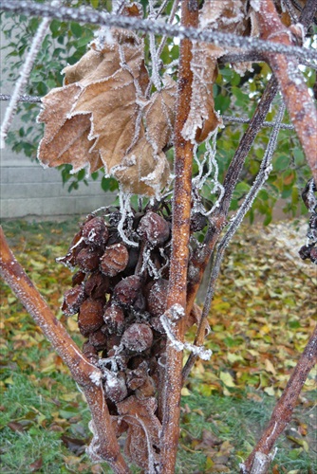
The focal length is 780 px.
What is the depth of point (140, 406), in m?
0.499
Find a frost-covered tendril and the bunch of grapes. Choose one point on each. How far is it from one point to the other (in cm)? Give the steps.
Frost-covered tendril: at (207, 175), depth ≈ 46.0 cm
Bunch of grapes: at (122, 297), depth ≈ 47.2 cm
Gap in the image plane ≈ 8.9 cm
Depth gap = 47.2 - 46.0 = 1.2 cm
Total distance = √(gap in the image plane² + depth gap²) = √(8.9² + 1.2²) = 9.0 cm
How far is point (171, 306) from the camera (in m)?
0.448
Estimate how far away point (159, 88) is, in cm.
44.8
